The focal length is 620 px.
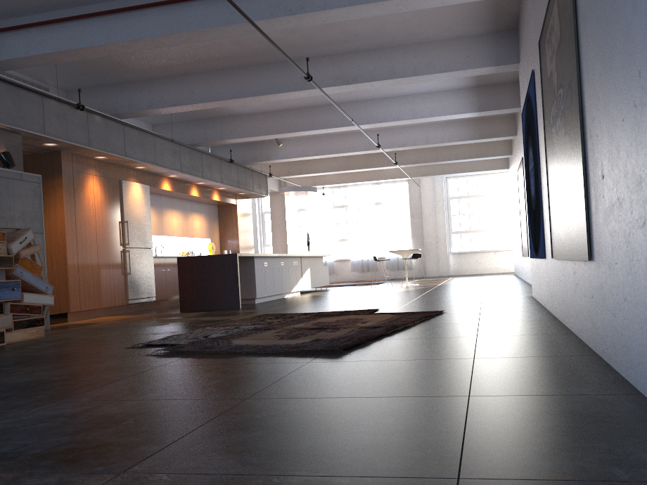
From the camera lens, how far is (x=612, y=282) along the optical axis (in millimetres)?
3193

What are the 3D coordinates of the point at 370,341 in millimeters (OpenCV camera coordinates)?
(391, 819, 5088)

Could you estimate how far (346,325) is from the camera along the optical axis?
6.38m

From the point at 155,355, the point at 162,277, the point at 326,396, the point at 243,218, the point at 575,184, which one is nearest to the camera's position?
the point at 326,396

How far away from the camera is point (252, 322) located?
7561 millimetres

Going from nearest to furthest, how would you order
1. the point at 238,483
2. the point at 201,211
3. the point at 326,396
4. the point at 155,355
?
1. the point at 238,483
2. the point at 326,396
3. the point at 155,355
4. the point at 201,211

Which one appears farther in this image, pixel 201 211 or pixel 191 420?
pixel 201 211

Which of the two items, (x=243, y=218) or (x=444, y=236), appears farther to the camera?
(x=444, y=236)

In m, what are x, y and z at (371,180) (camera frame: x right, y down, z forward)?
(1.66, -2.11, 21.46)

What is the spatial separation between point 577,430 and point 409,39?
319 inches

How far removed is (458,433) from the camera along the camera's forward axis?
2259mm

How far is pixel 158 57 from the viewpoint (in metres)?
9.65

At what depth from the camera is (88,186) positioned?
419 inches

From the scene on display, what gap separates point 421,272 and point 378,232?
2.31 metres

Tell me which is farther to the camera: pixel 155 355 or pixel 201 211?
pixel 201 211

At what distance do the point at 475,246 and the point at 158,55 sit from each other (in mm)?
16410

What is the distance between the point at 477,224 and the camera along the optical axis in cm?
2345

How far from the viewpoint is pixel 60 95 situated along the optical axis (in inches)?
434

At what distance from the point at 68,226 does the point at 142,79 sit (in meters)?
2.75

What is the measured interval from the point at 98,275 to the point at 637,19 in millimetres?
9831

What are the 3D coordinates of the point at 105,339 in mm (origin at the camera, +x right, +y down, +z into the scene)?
(-2346, 1046, 6784)

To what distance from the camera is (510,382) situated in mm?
3114

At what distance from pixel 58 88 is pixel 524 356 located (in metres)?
9.75
